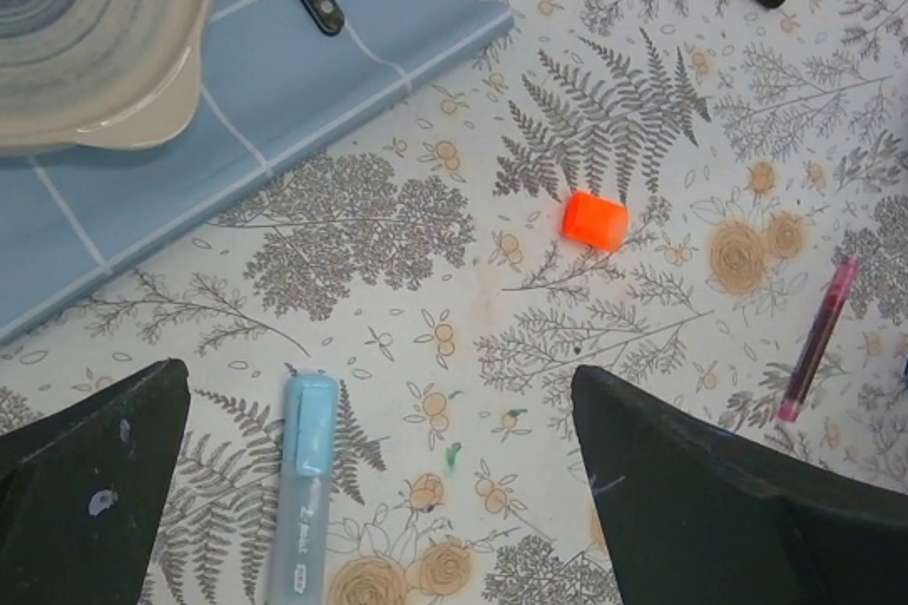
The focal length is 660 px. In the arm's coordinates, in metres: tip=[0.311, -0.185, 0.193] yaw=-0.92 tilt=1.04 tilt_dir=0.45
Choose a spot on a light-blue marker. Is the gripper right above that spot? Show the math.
Light-blue marker: pixel (295, 587)
Where the gripper would land: (270, 382)
Error right in the image ≈ 0.011 m
Error up in the image ≈ -0.091 m
Image right, in the arm's axes = (cos(yaw), sin(yaw)) = (cos(-0.92), sin(-0.92)) = (0.606, -0.796)
Image up, in the arm's axes = (-sin(yaw), cos(yaw)) = (0.796, 0.606)
Move = error right × image right + error up × image up = 0.011 × (0.606, -0.796) + (-0.091) × (0.796, 0.606) = (-0.066, -0.064) m
Goal = tip + move = (0.311, -0.185) + (-0.066, -0.064) = (0.245, -0.249) m
Distance to move = √((-0.066)² + (-0.064)²) = 0.092 m
Lined up (within 0.02 m)? 0.092 ≥ 0.02, so no
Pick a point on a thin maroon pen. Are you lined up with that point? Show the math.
Thin maroon pen: pixel (838, 293)
Where the gripper would land: (270, 382)
Error right in the image ≈ 0.351 m
Error up in the image ≈ 0.056 m
Image right, in the arm's axes = (cos(yaw), sin(yaw)) = (cos(-0.92), sin(-0.92)) = (0.606, -0.796)
Image up, in the arm's axes = (-sin(yaw), cos(yaw)) = (0.796, 0.606)
Move = error right × image right + error up × image up = 0.351 × (0.606, -0.796) + 0.056 × (0.796, 0.606) = (0.257, -0.245) m
Goal = tip + move = (0.311, -0.185) + (0.257, -0.245) = (0.568, -0.430) m
Distance to move = √(0.257² + (-0.245)²) = 0.355 m
Lined up (within 0.02 m)? 0.355 ≥ 0.02, so no
